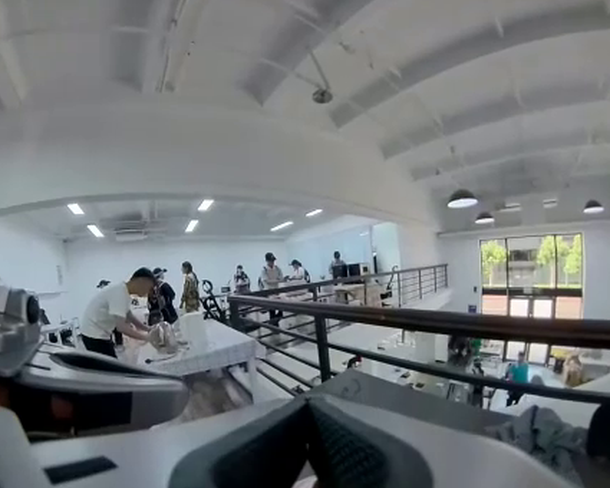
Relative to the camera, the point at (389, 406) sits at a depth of 53.9 cm.
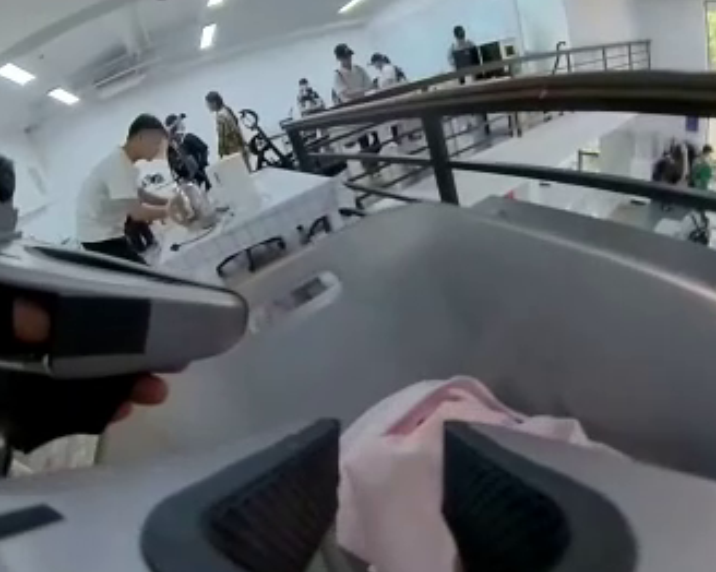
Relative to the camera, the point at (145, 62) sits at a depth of 449.7 cm.
